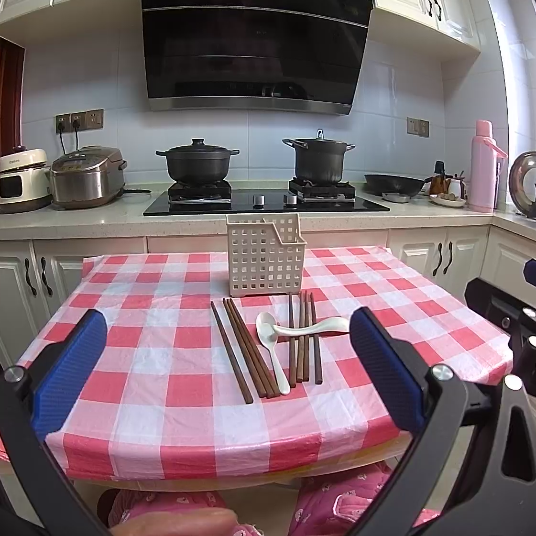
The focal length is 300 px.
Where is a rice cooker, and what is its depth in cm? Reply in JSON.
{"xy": [23, 189], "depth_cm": 91.3}
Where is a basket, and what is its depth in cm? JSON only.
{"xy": [265, 247], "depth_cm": 53.0}
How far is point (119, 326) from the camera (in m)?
0.451
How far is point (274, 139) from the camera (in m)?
1.309
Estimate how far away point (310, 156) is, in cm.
100.6
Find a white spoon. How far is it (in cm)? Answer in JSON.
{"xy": [265, 321], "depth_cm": 43.9}
